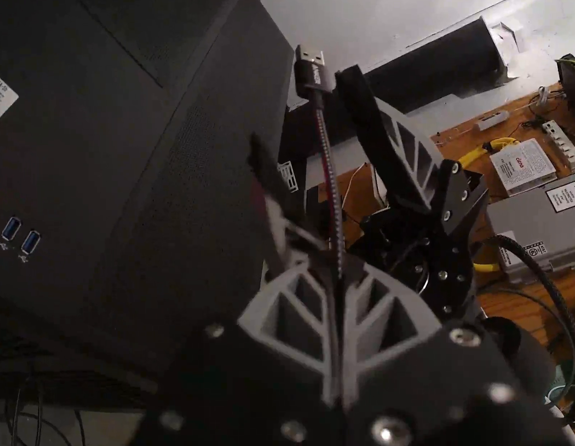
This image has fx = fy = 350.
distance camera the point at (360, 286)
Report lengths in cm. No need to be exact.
10 cm
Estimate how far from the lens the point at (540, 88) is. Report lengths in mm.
1173 mm
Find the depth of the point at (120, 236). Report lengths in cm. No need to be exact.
25 cm
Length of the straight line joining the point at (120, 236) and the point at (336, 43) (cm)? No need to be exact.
172 cm
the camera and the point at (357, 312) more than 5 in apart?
no
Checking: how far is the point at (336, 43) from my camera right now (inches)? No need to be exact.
66 in
